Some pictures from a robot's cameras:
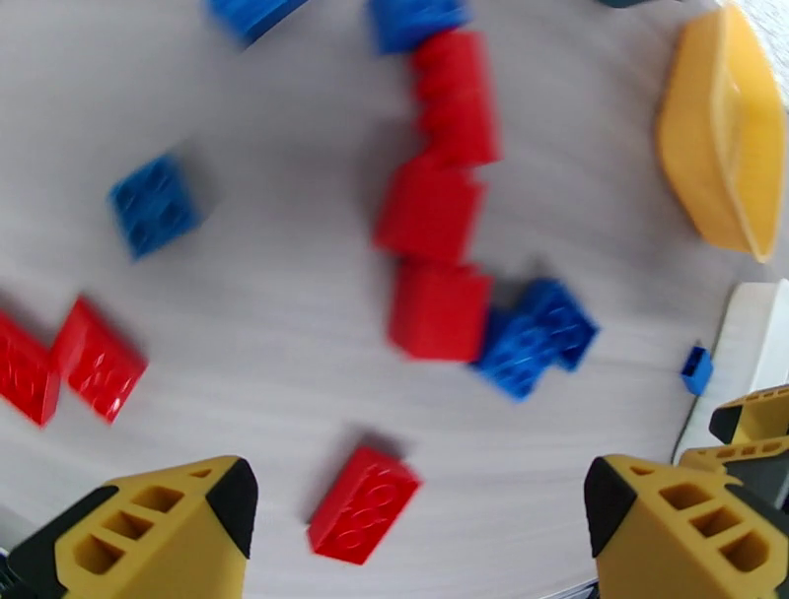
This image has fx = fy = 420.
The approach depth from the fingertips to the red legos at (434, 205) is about 10.4 cm.
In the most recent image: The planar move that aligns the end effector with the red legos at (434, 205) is 1.0 cm to the right and 4.1 cm up.
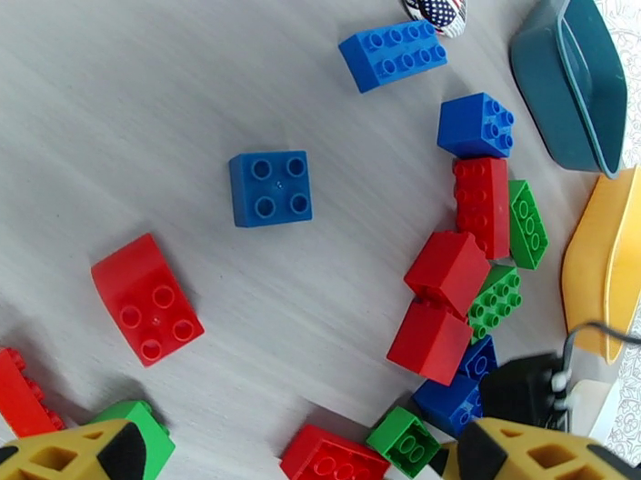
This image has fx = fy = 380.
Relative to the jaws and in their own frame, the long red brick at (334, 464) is 2.5 cm to the right, 10.2 cm down and 6.6 cm forward.
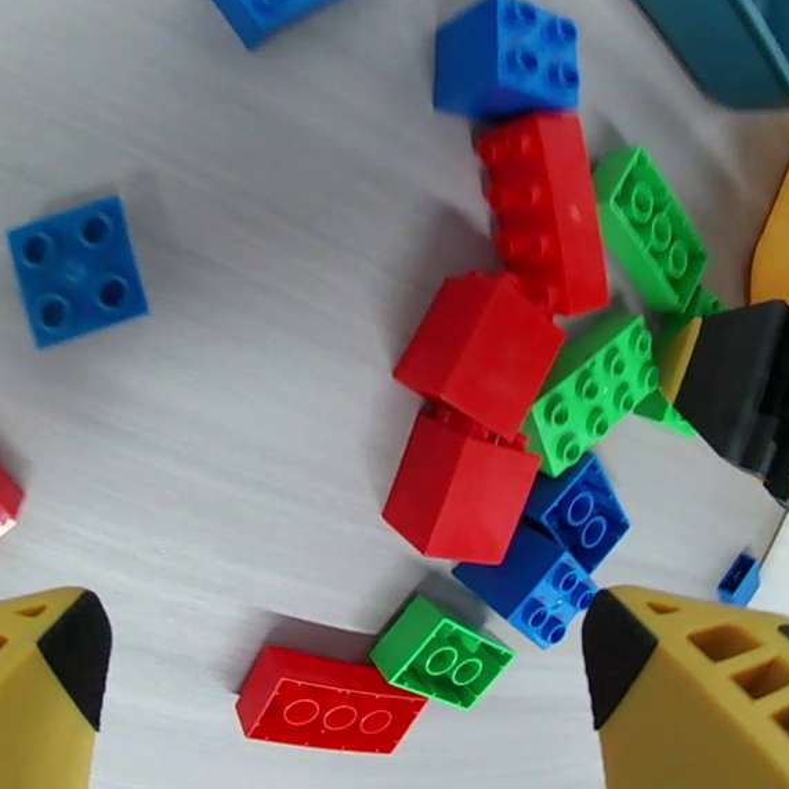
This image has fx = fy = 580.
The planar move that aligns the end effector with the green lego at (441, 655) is 4.2 cm to the right and 10.0 cm down.
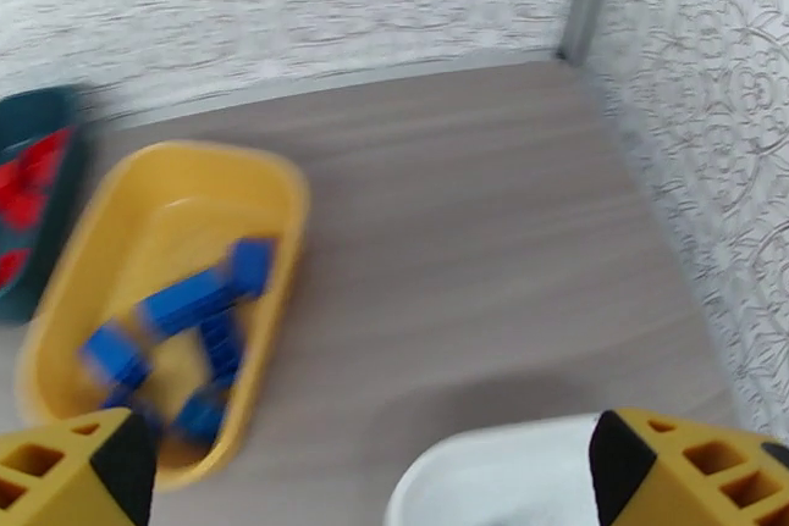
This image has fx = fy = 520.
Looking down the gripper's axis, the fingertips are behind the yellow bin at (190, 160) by 30.5 cm.
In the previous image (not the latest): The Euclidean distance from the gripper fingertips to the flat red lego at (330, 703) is 11.1 cm.
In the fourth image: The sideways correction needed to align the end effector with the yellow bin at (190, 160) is 15.6 cm to the left.
